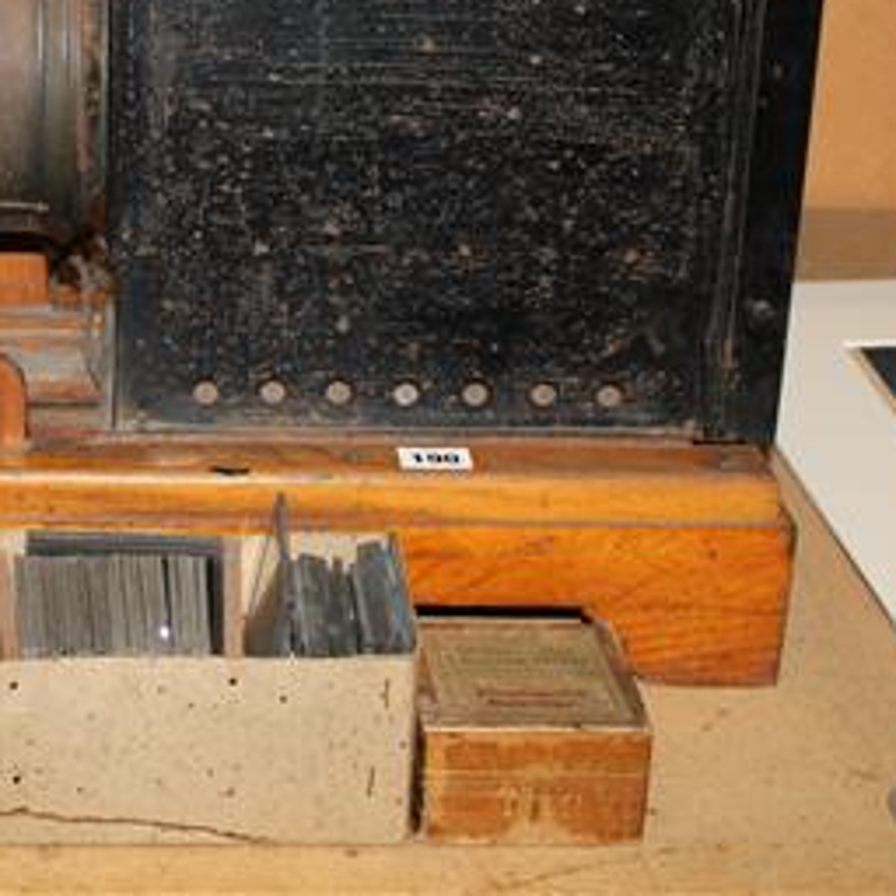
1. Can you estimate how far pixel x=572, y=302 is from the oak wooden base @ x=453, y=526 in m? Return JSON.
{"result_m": 0.11}
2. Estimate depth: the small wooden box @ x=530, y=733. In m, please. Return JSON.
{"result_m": 1.53}
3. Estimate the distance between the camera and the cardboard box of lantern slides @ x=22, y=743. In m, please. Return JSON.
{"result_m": 1.51}
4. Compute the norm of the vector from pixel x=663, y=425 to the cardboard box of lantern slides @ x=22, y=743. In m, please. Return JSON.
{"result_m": 0.34}
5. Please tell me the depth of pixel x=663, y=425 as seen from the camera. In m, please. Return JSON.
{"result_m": 1.66}
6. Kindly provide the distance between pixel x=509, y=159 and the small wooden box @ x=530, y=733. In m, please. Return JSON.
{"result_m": 0.25}
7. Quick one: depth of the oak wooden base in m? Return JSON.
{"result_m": 1.64}
